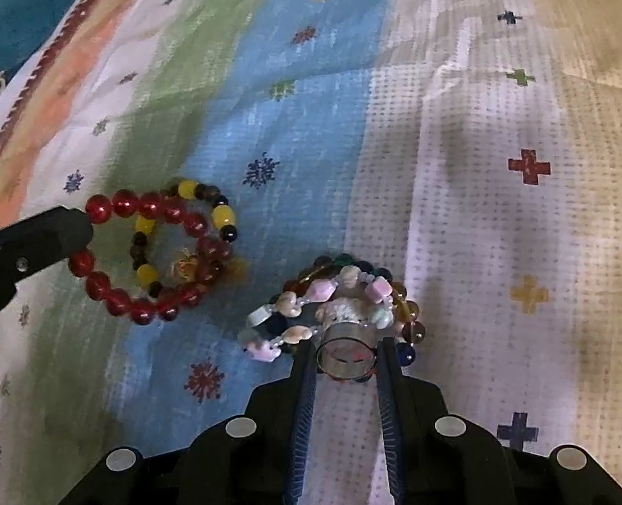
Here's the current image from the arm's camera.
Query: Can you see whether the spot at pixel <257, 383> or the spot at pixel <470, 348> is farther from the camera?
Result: the spot at pixel <257, 383>
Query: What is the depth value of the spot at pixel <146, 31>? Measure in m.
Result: 0.348m
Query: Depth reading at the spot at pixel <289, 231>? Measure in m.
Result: 0.194m
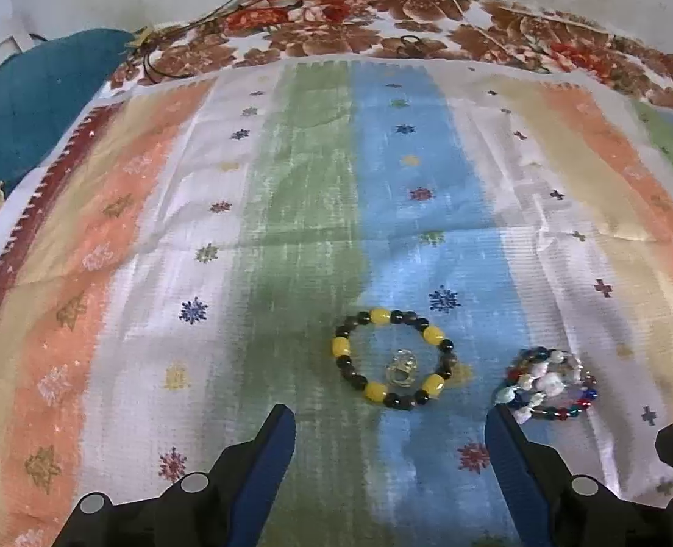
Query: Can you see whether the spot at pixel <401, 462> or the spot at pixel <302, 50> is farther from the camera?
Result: the spot at pixel <302, 50>
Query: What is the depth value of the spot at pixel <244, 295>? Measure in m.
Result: 0.278m
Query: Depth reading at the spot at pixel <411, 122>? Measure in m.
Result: 0.414m
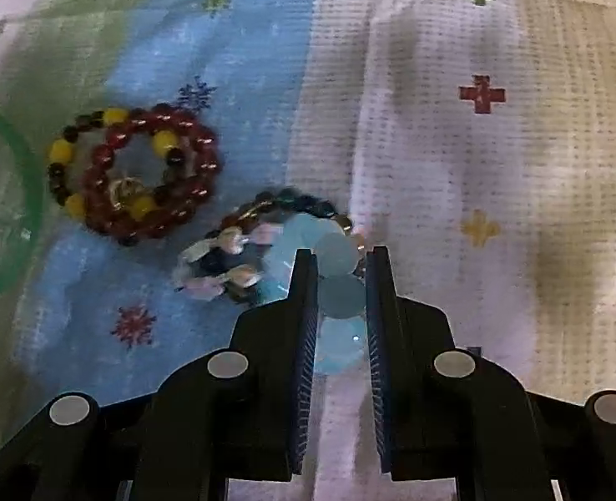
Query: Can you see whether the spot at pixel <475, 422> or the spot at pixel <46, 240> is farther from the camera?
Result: the spot at pixel <46, 240>
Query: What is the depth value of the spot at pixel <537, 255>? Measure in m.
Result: 0.186m
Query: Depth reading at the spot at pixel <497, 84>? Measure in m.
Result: 0.205m
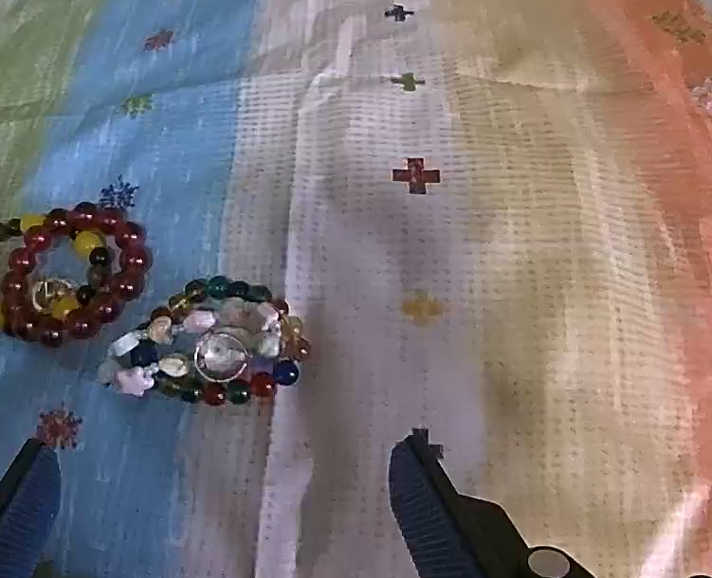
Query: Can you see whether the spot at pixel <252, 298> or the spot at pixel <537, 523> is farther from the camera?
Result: the spot at pixel <252, 298>
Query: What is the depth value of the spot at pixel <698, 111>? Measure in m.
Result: 0.266m
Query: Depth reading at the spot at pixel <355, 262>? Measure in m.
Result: 0.233m
